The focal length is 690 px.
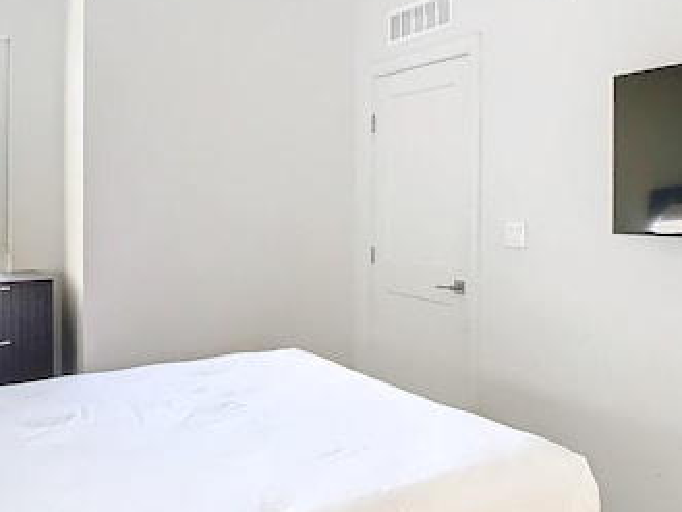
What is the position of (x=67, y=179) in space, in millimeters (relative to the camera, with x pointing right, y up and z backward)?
(-1477, 422, -3762)

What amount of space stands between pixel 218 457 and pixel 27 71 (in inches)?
113

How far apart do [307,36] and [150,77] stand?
95 cm

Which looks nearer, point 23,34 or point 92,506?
point 92,506

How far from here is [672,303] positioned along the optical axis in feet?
7.86

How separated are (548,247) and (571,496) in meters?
1.35

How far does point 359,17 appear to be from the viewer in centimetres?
401

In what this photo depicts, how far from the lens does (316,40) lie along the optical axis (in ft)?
12.9

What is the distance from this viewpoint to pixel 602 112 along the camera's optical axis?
8.52 feet

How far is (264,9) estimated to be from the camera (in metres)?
3.78

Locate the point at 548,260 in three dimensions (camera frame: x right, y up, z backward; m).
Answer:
(0.87, -0.01, -2.86)

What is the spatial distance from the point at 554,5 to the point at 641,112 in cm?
71

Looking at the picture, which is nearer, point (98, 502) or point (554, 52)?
point (98, 502)

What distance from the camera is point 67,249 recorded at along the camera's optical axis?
12.4ft

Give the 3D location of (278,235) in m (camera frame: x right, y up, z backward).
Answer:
(-0.35, 0.12, -3.92)

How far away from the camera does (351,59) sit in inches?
160

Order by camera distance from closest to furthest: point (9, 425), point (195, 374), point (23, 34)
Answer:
point (9, 425) < point (195, 374) < point (23, 34)

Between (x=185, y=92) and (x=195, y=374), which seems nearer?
(x=195, y=374)

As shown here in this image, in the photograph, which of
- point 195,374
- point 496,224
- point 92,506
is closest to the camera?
point 92,506

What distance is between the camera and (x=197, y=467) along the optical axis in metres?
1.72

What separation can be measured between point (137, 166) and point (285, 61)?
3.37 ft

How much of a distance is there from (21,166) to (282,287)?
1.56 metres

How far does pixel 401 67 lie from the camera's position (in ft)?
11.9
